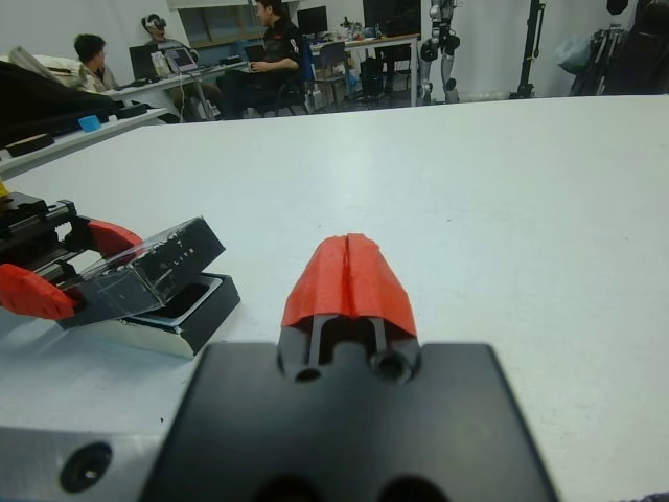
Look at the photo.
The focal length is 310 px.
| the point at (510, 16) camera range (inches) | 84 |
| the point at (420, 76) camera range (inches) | 92 |
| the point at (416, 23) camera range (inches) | 88 |
